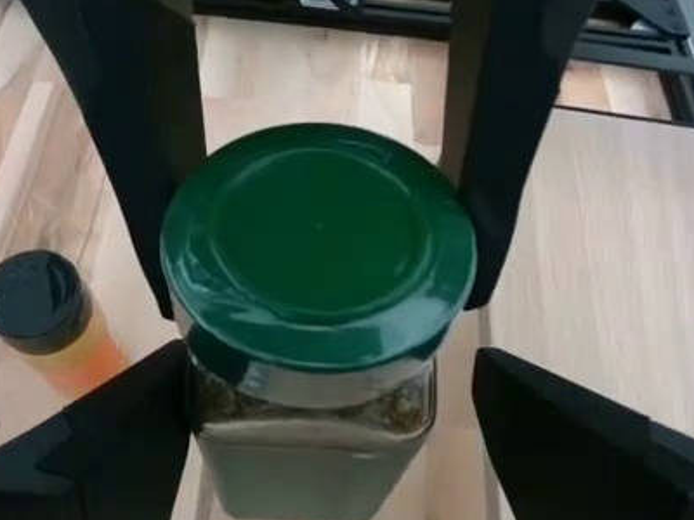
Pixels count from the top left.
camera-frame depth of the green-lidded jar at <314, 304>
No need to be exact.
Roughly 7 centimeters from the viewpoint.
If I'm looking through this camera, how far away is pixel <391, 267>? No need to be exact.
I'd say 8 centimeters.
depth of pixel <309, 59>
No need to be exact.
About 49 centimeters.
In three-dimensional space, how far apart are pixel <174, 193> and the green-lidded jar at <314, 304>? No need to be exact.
It's about 3 centimeters.
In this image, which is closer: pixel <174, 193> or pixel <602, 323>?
Pixel <174, 193> is the nearer one.
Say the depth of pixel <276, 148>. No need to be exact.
Its depth is about 9 centimeters.
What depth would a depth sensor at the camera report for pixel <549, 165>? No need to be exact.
It's 27 centimeters away.
